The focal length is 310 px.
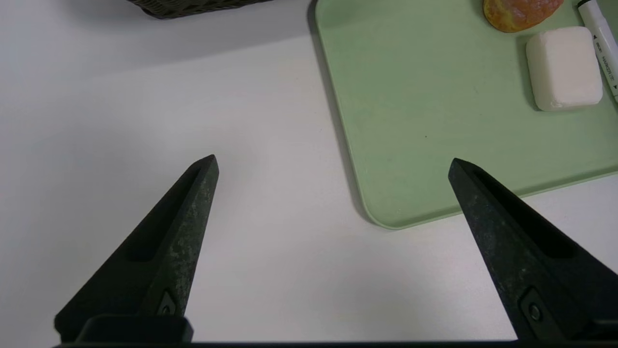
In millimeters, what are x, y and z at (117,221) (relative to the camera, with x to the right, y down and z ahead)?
(-190, 45, 306)

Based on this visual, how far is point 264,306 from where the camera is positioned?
307mm

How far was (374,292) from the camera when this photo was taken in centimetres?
31.5

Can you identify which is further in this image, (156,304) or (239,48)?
(239,48)

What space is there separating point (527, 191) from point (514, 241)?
1.029 ft

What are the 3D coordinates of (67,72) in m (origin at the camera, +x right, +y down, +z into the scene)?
(-0.250, -0.107, 0.319)

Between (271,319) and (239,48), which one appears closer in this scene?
(271,319)

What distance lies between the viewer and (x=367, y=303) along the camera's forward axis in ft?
1.030

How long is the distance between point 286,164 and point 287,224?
62 millimetres

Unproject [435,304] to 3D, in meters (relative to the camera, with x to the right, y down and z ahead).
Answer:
(0.131, 0.132, 0.318)

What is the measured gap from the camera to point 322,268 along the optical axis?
0.315 metres

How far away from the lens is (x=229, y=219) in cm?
31.4

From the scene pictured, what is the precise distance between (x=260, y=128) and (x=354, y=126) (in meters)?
0.099

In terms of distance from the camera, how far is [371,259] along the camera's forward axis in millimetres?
319

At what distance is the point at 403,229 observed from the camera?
1.064 feet

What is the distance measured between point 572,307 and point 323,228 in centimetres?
26.0

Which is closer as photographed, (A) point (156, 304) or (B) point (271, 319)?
(A) point (156, 304)

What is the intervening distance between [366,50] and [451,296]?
27.6 centimetres

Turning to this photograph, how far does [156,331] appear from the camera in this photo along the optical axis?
58mm

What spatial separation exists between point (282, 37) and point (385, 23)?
116 mm

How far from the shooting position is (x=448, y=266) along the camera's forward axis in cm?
32.3
